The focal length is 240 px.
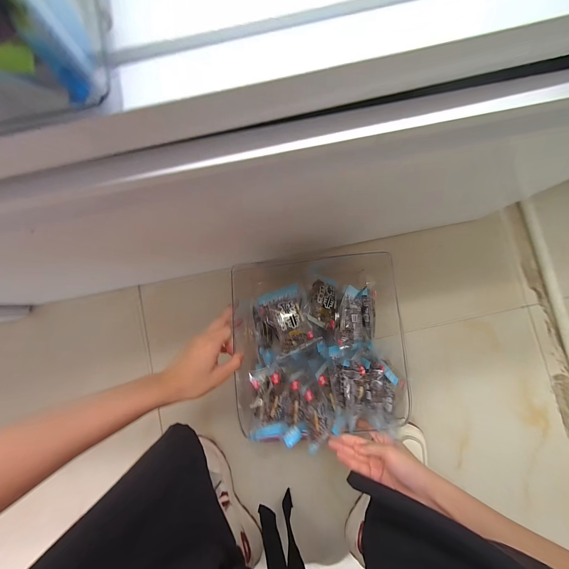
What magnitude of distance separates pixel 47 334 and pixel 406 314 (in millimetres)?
798

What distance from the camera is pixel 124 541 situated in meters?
0.23

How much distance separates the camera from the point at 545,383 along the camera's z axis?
1.584 ft

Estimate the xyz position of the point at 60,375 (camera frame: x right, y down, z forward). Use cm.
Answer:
(-50.8, 20.5, 55.2)

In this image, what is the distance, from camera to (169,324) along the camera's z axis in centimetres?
54.9

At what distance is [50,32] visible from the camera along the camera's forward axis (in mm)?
100

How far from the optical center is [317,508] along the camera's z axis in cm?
46.2

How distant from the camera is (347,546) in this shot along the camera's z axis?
44.8 cm

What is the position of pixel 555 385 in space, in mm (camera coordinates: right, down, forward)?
(534, 199, 480)

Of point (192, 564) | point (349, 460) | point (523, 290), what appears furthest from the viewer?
point (523, 290)

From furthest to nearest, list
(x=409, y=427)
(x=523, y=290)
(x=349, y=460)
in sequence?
(x=523, y=290) > (x=409, y=427) > (x=349, y=460)

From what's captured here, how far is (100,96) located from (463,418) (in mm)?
682

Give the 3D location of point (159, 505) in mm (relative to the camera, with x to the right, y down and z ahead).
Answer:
(-139, 246, 272)

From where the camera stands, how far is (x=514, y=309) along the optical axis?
19.78 inches

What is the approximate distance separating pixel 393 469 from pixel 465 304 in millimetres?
363

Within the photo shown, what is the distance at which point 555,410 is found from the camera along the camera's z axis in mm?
476

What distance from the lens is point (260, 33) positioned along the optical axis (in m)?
0.13

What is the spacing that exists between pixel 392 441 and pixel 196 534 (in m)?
0.27

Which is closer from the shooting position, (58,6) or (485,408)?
(58,6)

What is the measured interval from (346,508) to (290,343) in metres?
0.35

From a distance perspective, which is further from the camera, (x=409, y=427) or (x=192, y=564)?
(x=409, y=427)

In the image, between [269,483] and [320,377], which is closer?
[320,377]

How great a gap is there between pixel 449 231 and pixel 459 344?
23.8 centimetres
